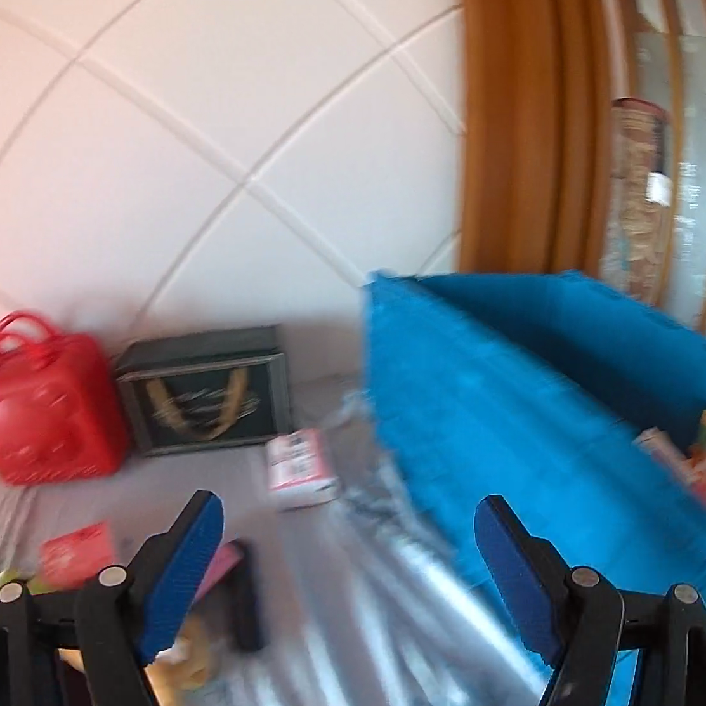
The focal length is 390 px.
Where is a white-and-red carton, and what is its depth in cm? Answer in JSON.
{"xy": [301, 468], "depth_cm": 52.0}
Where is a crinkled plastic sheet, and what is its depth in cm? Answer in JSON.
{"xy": [397, 599], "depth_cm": 39.8}
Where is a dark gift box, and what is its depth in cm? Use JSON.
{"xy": [208, 403], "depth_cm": 58.1}
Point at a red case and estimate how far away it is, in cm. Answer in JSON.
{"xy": [40, 403], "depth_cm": 42.7}
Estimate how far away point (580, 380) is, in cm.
57.7
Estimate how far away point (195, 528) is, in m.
0.089
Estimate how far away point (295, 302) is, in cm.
73.7
